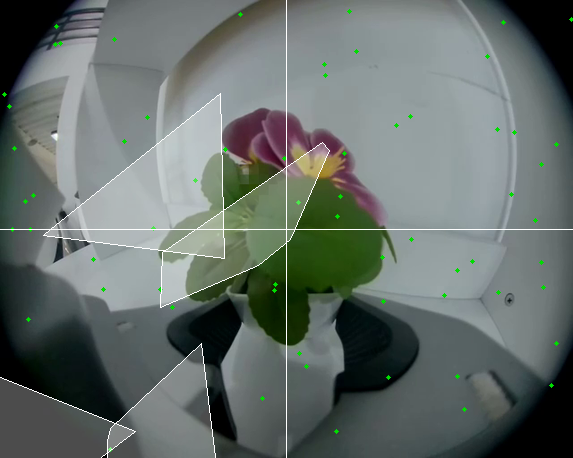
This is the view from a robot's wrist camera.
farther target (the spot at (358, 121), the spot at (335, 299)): The spot at (358, 121)
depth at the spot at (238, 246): 6.8 centimetres
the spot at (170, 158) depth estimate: 38.7 centimetres
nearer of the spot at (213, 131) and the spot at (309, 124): The spot at (309, 124)
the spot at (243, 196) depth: 6.7 centimetres
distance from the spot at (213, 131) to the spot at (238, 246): 31.6 centimetres
